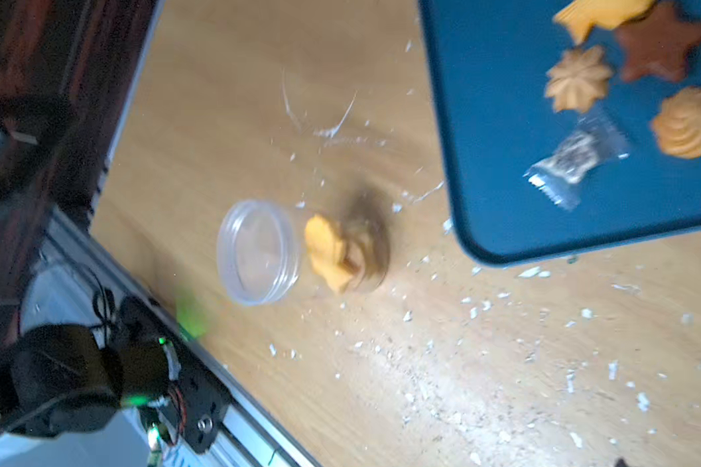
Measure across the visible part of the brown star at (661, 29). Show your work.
True size ≈ 4.6 cm
Edges: (661, 77), (662, 1)
Size in the image = √((662 - 661)² + (77 - 1)²) = 76 px
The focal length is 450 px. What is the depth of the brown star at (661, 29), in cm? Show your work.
Distance = focal length × true size / size in the image = 450 × 4.6 / 76 = 27.2 cm
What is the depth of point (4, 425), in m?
0.35
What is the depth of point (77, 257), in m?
0.60
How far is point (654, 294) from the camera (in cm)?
28.7
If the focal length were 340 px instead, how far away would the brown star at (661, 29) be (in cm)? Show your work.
Distance = focal length × true size / size in the image = 340 × 4.6 / 76 = 20.6 cm
